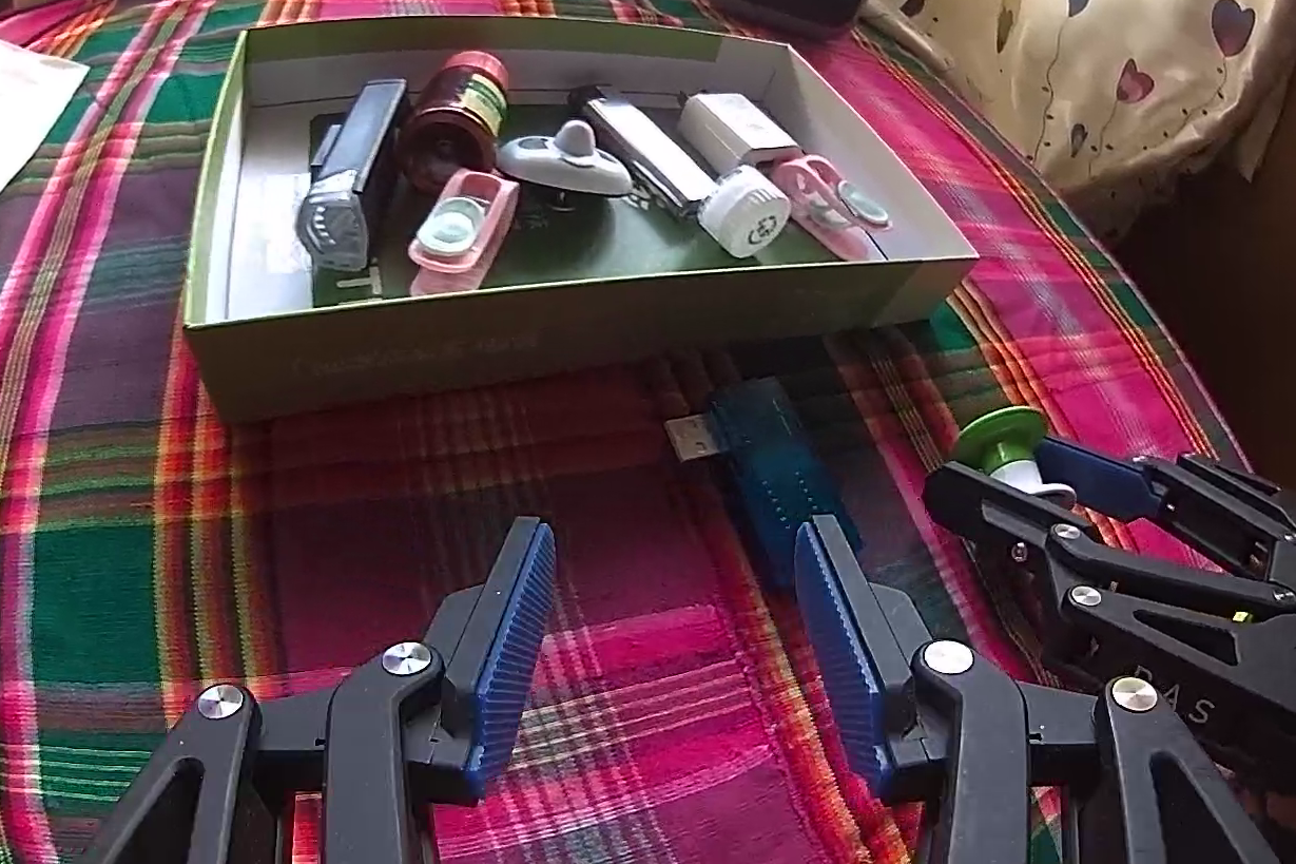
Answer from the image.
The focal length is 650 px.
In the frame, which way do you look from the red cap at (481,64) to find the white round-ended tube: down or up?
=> down
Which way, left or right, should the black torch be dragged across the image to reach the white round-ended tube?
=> right
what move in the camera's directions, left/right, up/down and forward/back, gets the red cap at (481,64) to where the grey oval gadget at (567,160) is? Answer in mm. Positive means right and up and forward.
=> [34, -41, -10]
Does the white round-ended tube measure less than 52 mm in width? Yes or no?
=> Yes
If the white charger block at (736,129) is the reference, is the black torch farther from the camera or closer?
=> closer
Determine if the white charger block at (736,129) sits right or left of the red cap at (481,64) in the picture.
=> right
